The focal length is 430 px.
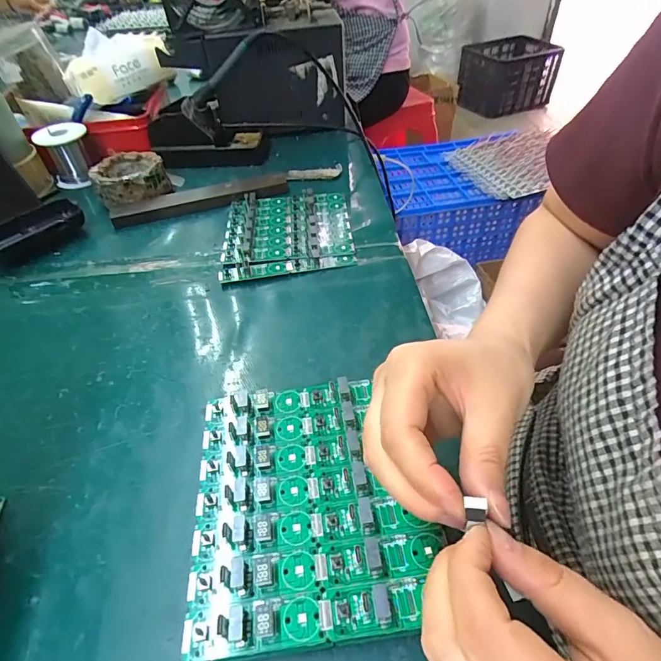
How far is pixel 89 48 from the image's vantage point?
0.59 m

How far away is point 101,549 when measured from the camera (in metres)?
0.25

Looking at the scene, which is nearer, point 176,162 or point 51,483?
point 51,483

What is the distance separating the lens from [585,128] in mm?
287

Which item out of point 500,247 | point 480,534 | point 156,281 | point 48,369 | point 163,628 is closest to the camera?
point 480,534

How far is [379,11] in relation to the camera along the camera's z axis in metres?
1.31

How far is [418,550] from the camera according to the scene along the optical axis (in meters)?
0.17

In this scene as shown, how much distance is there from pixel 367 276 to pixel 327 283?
0.131 ft

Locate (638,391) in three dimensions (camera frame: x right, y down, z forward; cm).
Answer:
(13.1, 2.6, 18.1)

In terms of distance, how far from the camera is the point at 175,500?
273 millimetres

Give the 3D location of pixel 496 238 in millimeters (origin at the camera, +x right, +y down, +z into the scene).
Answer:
(475, -264, 1226)

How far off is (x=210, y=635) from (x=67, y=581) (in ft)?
0.32

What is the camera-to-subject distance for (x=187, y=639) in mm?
206

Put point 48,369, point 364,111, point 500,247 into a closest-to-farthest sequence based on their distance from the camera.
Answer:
point 48,369
point 500,247
point 364,111

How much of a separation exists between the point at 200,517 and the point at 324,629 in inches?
3.58

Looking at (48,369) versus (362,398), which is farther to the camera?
(48,369)

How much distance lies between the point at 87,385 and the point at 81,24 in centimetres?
149.8

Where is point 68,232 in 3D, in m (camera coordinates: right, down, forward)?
(-0.295, -0.111, 0.484)

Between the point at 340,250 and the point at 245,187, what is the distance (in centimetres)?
17.2

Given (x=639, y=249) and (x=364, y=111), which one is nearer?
(x=639, y=249)

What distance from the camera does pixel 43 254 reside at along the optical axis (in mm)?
457

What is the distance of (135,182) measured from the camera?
505 millimetres

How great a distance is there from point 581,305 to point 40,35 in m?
0.74
